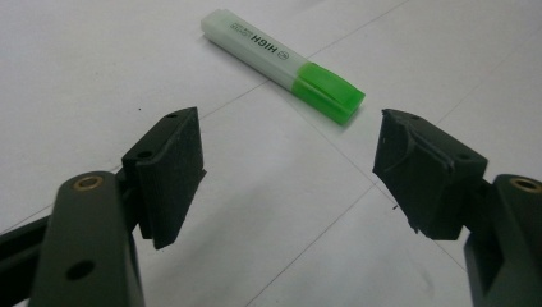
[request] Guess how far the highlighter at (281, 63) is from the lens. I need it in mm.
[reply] 172 mm
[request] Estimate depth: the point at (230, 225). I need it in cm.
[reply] 13.3 cm
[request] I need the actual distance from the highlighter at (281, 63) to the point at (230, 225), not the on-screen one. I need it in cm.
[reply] 10.2 cm
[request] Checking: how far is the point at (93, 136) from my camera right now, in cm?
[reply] 15.0 cm
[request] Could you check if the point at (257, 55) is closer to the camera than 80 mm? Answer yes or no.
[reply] No
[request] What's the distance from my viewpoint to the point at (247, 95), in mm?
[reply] 174 mm
